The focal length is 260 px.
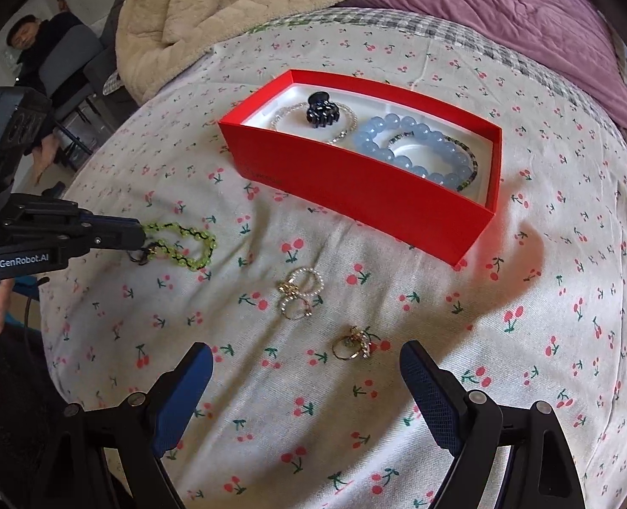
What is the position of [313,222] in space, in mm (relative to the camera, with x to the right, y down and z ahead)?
(0, -21, 171)

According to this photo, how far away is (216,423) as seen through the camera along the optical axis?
11.9 centimetres

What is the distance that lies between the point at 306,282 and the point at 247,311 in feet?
0.133

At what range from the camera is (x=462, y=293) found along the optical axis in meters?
0.139

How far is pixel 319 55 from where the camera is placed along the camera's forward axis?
301 mm

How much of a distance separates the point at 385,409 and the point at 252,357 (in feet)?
0.259

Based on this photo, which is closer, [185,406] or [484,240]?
[185,406]

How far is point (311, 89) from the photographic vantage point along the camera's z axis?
7.48 inches

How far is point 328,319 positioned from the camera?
0.480 feet

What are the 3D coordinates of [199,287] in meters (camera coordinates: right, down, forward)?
(-0.077, 0.021, 0.164)

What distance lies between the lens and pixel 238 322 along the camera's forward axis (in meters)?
0.149

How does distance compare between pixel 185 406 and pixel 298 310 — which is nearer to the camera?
pixel 185 406

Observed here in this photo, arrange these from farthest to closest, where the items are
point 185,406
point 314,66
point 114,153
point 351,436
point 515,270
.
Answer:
point 114,153 → point 314,66 → point 515,270 → point 351,436 → point 185,406

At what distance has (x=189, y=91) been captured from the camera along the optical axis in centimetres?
31.7

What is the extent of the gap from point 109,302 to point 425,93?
356 millimetres

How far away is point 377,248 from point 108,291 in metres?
0.214

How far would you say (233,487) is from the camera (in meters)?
0.099

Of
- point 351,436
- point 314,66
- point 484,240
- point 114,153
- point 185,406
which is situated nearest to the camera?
point 185,406

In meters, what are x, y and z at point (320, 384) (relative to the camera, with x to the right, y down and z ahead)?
(0.004, 0.070, 0.129)

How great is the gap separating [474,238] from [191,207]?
0.197m

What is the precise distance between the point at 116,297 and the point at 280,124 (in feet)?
0.613

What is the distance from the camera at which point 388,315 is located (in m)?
0.143
